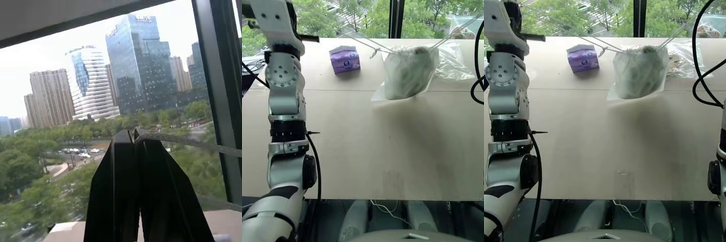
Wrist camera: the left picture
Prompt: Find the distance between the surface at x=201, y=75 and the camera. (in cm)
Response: 108.1 cm

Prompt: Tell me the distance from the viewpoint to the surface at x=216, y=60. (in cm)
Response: 94.1 cm

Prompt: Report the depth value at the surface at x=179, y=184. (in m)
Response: 0.065 m

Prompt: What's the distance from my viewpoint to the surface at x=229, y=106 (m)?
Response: 0.947 m

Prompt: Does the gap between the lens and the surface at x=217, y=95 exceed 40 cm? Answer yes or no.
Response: Yes

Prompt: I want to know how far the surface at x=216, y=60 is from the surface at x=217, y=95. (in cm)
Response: 16.6 cm

